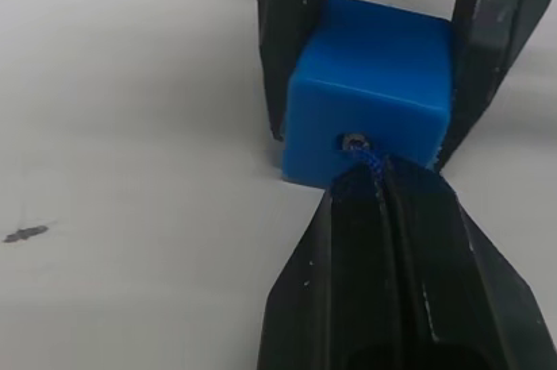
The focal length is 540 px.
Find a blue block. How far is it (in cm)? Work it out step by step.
Position in the image: (372, 77)
Edge pixels: (288, 87), (451, 103)
Span in pixels = √((451 − 288)² + (103 − 87)²) = 164 px
Real span ≈ 2.9 cm
Distance = focal length × real span ÷ span in pixels = 540 × 2.9 ÷ 164 = 9.5 cm
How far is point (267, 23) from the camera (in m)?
0.10
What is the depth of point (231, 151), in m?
0.12
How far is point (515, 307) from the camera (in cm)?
6.3
